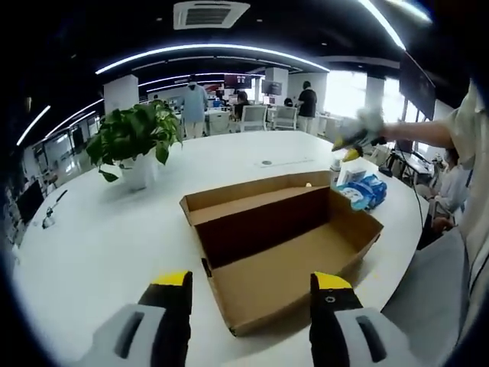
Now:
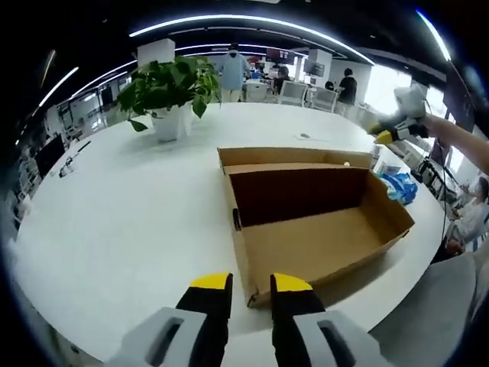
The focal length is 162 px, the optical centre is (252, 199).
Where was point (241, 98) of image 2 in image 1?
[205, 129]
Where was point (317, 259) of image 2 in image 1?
[292, 283]
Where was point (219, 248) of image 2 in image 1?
[200, 289]
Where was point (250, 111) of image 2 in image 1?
[213, 145]
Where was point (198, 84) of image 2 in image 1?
[159, 129]
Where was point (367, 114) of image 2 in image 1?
[329, 122]
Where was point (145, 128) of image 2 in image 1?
[116, 178]
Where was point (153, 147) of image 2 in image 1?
[125, 197]
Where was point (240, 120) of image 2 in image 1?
[203, 157]
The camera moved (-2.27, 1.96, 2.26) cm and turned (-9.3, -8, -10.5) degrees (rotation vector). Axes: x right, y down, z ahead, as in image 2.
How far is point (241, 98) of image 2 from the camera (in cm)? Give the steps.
Match in image 1: (205, 129)
Lens distortion: too large to triangulate
Estimated depth ≈ 258.7 cm
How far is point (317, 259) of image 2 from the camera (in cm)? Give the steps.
Match in image 1: (292, 283)
Lens distortion: too large to triangulate
Estimated depth ≈ 22.1 cm
